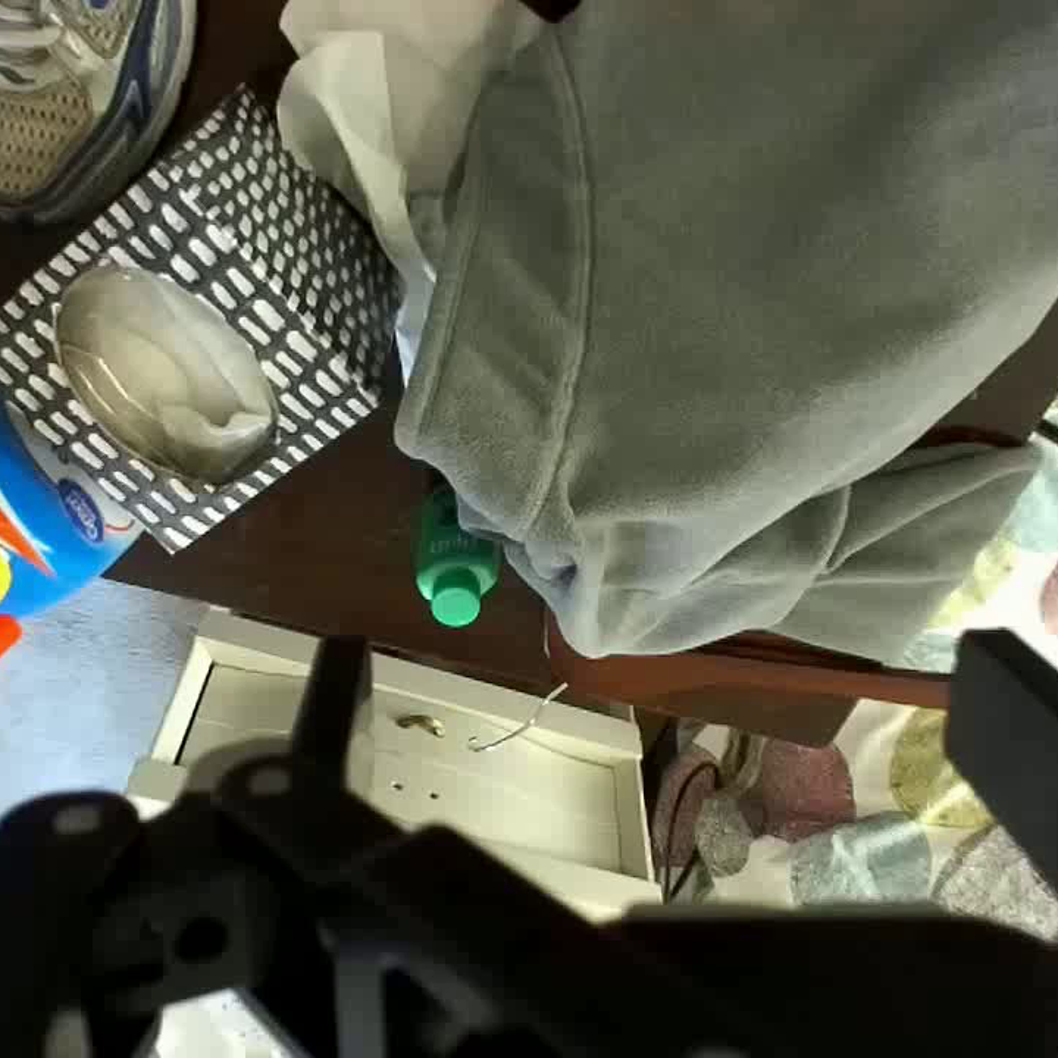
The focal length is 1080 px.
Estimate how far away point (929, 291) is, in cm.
36.7
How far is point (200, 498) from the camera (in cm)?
42.0
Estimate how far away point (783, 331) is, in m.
0.37
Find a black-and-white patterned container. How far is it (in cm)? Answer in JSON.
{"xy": [225, 222], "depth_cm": 37.3}
